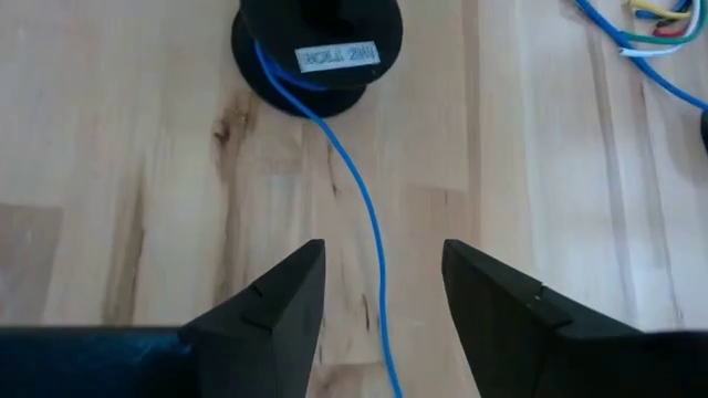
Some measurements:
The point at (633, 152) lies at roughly 263 mm from the camera.
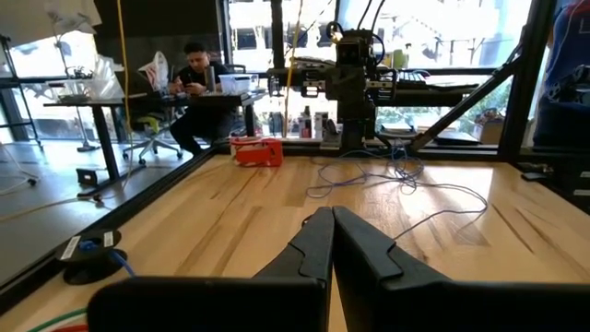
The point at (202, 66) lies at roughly 2621 mm from the camera.
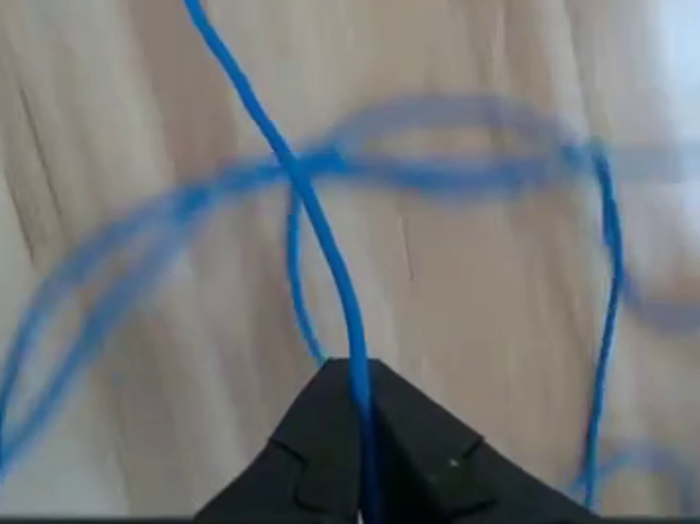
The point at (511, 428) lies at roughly 187 mm from the camera.
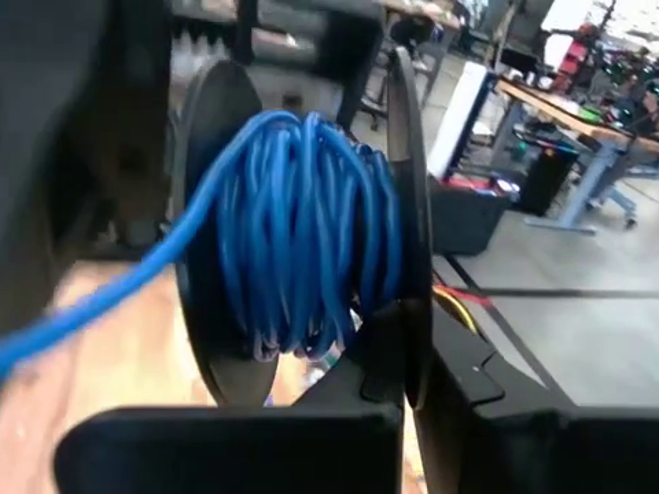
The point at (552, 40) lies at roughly 3373 mm from the camera.
